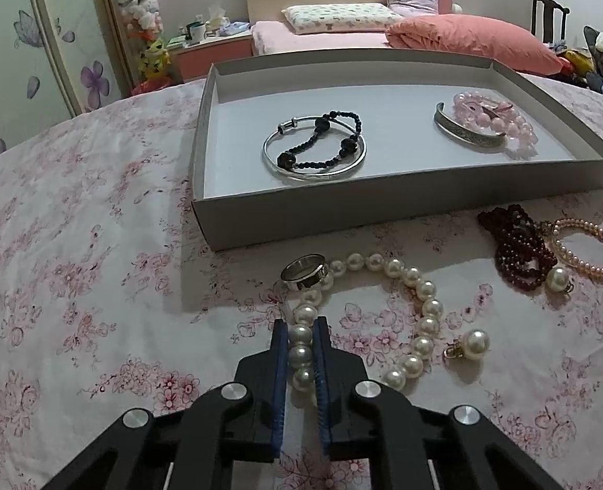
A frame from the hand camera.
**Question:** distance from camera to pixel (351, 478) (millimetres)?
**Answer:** The camera sees pixel (351, 478) at a depth of 90 mm.

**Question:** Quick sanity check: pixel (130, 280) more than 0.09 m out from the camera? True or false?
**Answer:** True

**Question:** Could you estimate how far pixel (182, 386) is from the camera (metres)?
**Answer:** Seen from the camera, pixel (182, 386) lies at a depth of 0.114 m.

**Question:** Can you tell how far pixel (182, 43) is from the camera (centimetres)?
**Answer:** In this image, the depth of pixel (182, 43) is roughly 147.5 cm.

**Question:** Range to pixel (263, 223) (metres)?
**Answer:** The camera sees pixel (263, 223) at a depth of 0.148 m.

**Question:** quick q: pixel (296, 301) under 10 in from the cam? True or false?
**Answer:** True

